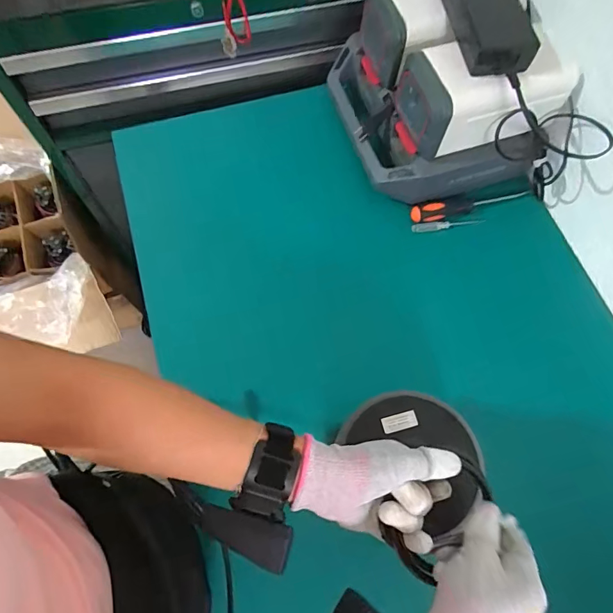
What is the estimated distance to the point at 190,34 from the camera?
25.94 inches

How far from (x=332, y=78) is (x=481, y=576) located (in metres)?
0.681

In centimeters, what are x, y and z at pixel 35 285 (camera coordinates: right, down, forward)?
(-60.3, -4.8, 95.8)

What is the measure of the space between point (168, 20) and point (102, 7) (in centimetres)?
8.7

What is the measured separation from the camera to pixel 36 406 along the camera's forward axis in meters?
0.261

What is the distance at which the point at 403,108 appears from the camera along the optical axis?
0.578m

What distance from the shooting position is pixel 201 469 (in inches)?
12.60

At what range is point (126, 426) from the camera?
29.2cm

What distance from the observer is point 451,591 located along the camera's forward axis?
0.294 metres

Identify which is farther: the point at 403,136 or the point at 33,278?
the point at 33,278

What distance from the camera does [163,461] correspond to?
314mm

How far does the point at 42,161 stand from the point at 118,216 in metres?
0.206

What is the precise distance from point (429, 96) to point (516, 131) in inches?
5.56

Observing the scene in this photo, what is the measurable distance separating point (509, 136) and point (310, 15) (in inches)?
14.74

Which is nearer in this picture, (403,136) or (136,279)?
(403,136)

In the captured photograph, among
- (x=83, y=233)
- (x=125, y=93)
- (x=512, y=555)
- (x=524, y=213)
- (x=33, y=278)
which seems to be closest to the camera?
(x=512, y=555)

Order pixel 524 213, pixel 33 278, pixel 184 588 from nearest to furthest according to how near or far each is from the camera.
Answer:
pixel 184 588 < pixel 524 213 < pixel 33 278

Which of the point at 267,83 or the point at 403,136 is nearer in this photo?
the point at 403,136

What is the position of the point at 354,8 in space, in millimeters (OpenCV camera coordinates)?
(77, -480, 694)

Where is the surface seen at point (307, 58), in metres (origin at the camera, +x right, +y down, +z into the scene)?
(0.002, -0.443, 0.768)

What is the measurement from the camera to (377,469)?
32.6 centimetres

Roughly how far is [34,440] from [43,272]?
81.7cm

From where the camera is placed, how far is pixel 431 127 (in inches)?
21.00
